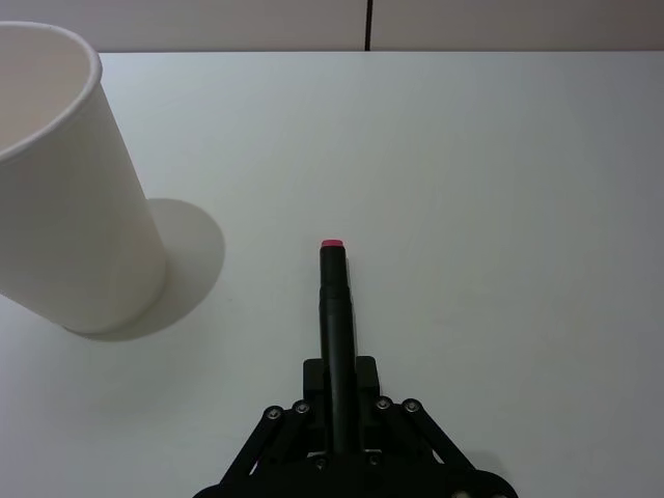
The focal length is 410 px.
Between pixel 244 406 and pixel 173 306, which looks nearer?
pixel 244 406

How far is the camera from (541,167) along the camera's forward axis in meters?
0.283

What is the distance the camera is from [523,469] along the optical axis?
18.0 centimetres

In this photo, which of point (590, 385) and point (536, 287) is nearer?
point (590, 385)

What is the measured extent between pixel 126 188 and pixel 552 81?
33.9 cm

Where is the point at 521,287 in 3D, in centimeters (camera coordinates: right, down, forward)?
(10.9, 2.2, 23.0)

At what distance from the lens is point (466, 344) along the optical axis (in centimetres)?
21.2

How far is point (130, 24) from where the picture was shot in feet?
1.152

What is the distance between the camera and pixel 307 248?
245 millimetres

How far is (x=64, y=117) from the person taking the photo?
0.410 feet

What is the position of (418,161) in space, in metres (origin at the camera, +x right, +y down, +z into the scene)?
(0.063, -0.062, 0.287)

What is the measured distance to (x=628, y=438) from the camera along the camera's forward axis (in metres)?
0.189

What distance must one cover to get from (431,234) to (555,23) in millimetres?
243

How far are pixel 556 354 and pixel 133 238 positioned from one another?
215 mm

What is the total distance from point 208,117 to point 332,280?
0.185 m

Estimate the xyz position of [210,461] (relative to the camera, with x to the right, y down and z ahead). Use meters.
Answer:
(-0.053, 0.095, 0.181)

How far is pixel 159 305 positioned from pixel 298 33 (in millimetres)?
266

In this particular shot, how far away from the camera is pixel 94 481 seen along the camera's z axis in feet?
0.581

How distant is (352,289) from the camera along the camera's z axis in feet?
0.754

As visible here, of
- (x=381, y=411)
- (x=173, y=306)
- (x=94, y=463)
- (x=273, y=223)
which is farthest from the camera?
(x=273, y=223)

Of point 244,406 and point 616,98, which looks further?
point 616,98

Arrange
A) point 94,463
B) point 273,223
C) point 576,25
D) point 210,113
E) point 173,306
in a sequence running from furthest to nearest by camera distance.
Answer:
point 576,25 → point 210,113 → point 273,223 → point 173,306 → point 94,463

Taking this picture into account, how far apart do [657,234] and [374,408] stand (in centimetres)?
22.3
